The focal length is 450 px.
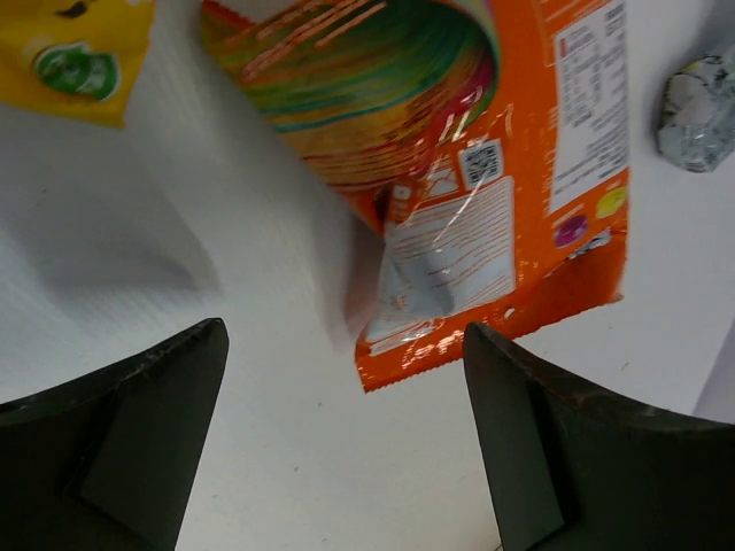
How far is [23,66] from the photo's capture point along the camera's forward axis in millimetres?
90

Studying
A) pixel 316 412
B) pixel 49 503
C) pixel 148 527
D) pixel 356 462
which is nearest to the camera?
pixel 49 503

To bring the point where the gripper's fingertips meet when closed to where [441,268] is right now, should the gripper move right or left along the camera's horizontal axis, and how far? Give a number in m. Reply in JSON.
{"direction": "right", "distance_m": 0.033}

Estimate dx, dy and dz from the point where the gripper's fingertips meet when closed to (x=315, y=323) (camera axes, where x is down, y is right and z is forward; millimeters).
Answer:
(1, -13, 41)

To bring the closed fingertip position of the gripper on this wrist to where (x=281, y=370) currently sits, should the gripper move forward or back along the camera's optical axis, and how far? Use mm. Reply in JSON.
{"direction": "forward", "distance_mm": 47}

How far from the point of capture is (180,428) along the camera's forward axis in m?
0.114

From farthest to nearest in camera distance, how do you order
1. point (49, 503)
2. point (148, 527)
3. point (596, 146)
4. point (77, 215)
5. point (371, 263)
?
point (371, 263)
point (596, 146)
point (77, 215)
point (148, 527)
point (49, 503)

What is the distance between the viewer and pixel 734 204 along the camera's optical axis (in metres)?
0.322

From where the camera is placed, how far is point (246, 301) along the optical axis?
16.8 centimetres

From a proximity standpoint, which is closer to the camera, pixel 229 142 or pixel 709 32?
pixel 229 142

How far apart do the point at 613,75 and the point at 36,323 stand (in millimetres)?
198

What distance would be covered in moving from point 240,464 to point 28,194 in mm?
154

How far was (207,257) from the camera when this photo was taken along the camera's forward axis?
151 millimetres

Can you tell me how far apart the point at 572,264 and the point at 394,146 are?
0.113 m

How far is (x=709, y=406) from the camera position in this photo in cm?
59.7

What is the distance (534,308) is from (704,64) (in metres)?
0.139

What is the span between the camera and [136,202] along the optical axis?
13.0 centimetres

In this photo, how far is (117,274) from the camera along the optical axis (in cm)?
13.9

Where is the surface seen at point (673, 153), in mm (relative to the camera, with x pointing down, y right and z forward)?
(-65, 163, 230)

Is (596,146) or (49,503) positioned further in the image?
(596,146)

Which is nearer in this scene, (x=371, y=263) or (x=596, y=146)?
(x=596, y=146)

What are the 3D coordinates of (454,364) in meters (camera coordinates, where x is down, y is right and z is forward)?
(0.049, 0.055, 0.261)

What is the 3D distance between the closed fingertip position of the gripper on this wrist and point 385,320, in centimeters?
1.9

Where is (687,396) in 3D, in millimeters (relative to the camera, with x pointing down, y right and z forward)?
(148, 415, 564)

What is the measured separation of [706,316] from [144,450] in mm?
507

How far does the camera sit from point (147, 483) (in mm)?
96

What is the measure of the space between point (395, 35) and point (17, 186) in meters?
0.103
